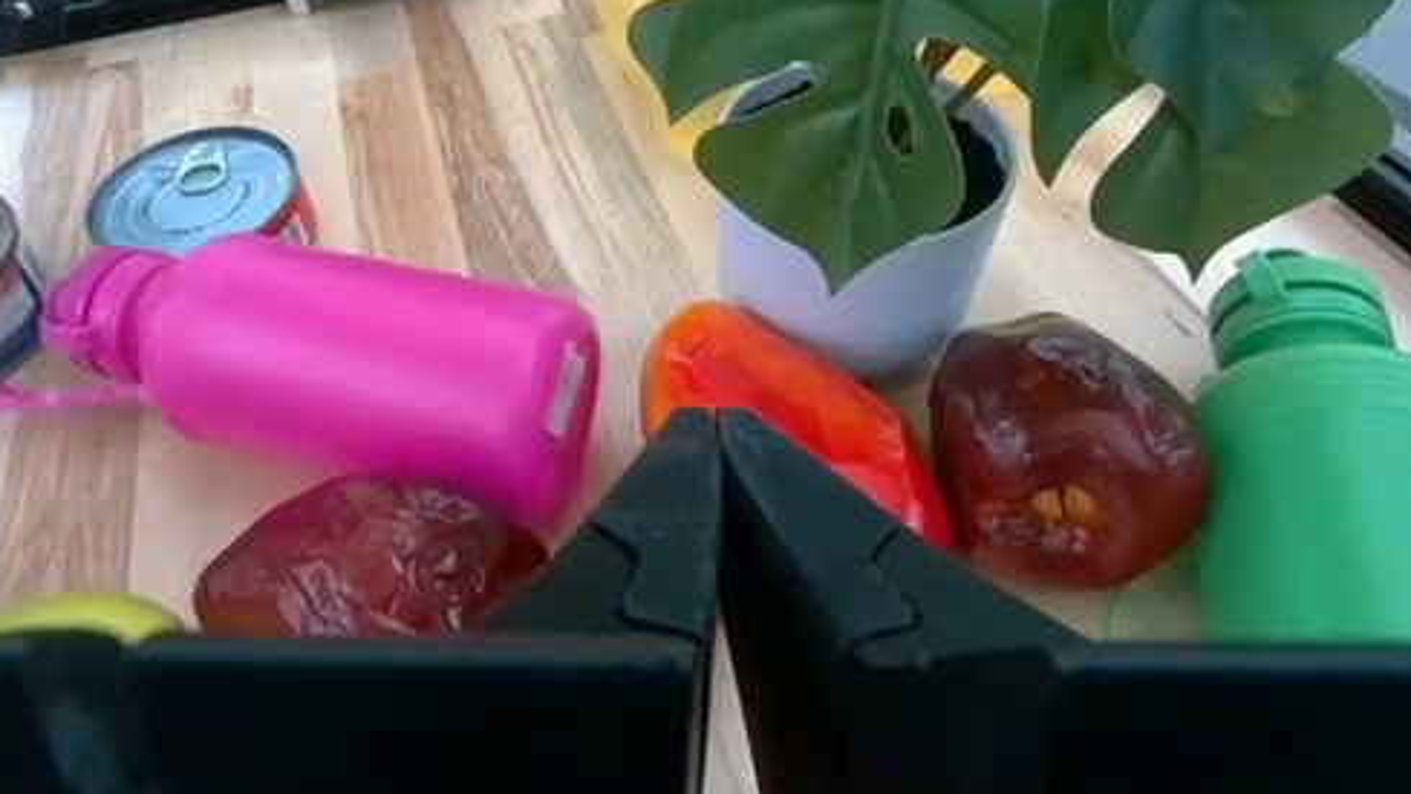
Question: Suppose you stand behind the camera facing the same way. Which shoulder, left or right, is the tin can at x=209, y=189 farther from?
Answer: right

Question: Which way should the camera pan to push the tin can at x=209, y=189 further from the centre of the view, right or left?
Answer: right

